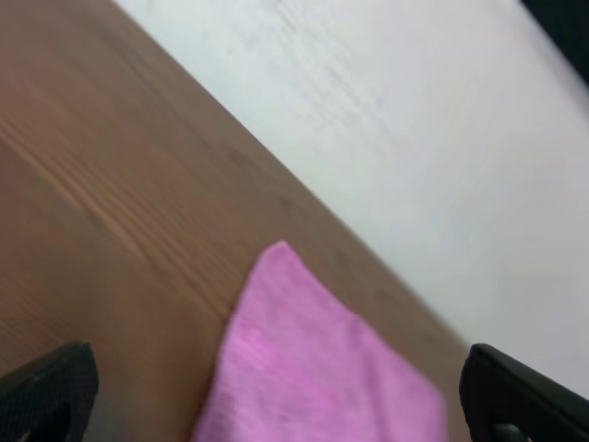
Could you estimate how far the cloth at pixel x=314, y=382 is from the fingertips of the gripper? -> I estimate 284 millimeters.
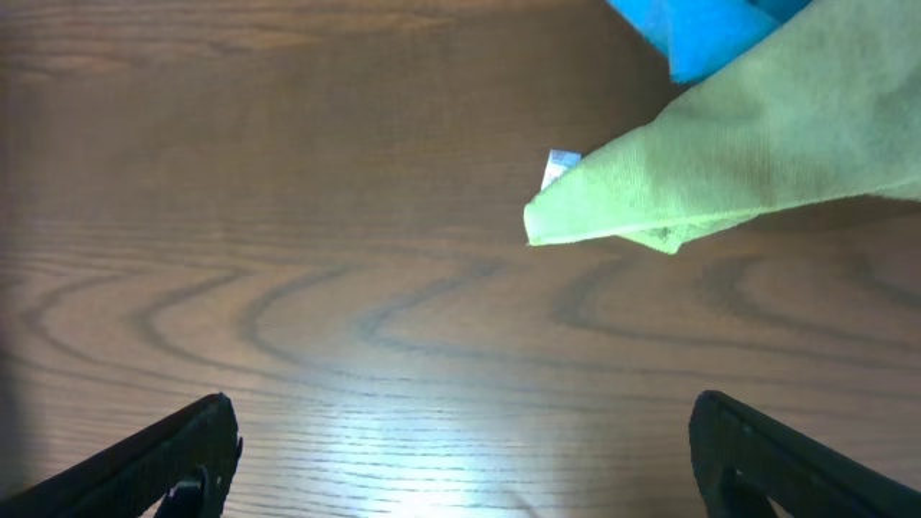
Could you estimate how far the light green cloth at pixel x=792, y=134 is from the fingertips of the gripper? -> I estimate 246 millimeters.
